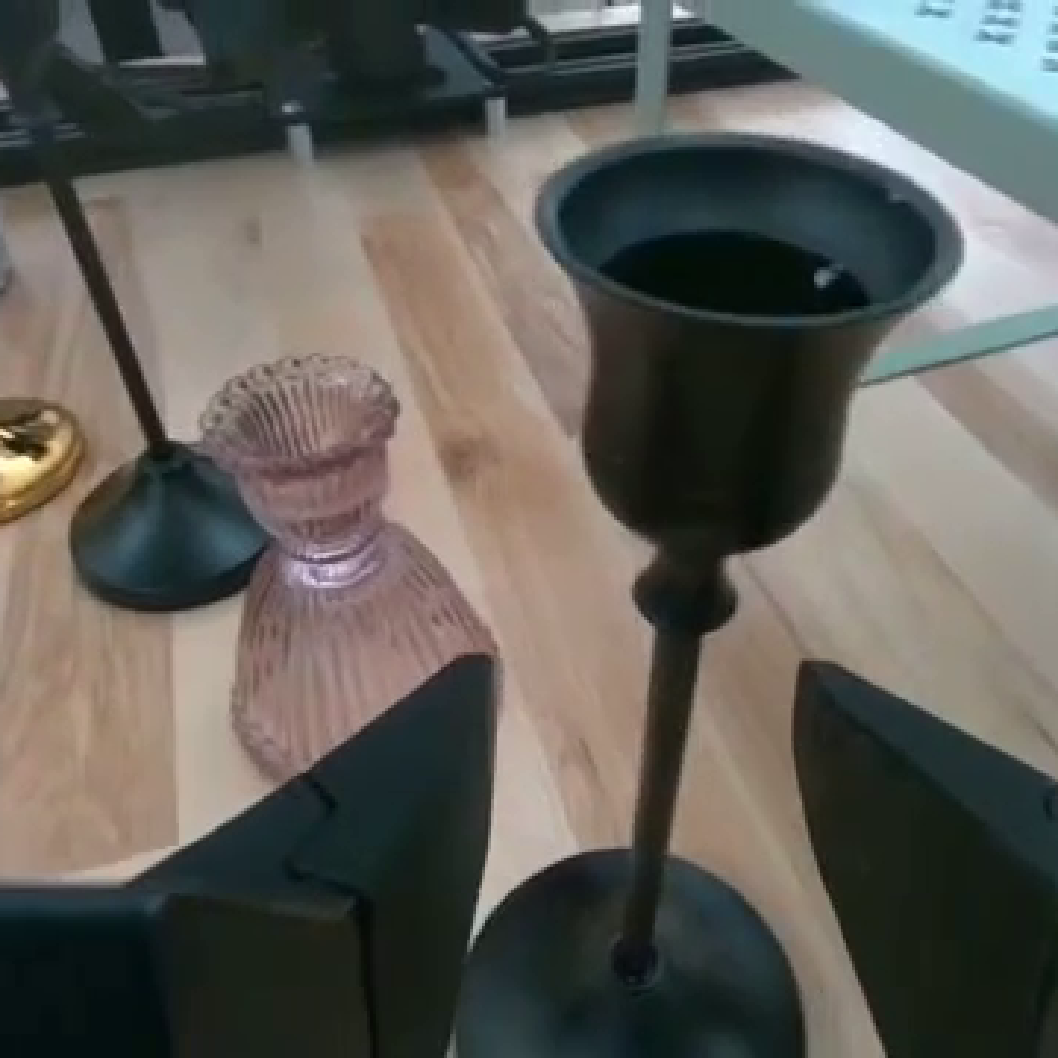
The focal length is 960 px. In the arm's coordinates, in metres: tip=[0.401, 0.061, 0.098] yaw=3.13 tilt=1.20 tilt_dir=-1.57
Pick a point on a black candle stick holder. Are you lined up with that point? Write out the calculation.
Black candle stick holder: pixel (703, 530)
Where the gripper would land if lowered straight down: (648, 694)
Gap right in the picture ≈ 0.003 m
Gap up in the picture ≈ -0.007 m (as if seen from straight overhead; perspective puts the point's pixel above the landing spot)
Picture right, in the arm's axes = (cos(yaw), sin(yaw)) = (cos(3.13), sin(3.13)) = (-1.000, 0.012)
Picture up, in the arm's axes = (-sin(yaw), cos(yaw)) = (-0.012, -1.000)
Move = gap right × picture right + gap up × picture up = 0.003 × (-1.000, 0.012) + (-0.007) × (-0.012, -1.000) = (-0.003, 0.007) m
Goal = tip + move = (0.401, 0.061) + (-0.003, 0.007) = (0.398, 0.068) m
Distance to move = √((-0.003)² + 0.007²) = 0.008 m
Lined up (within 0.02 m)? 0.008 < 0.02, so yes
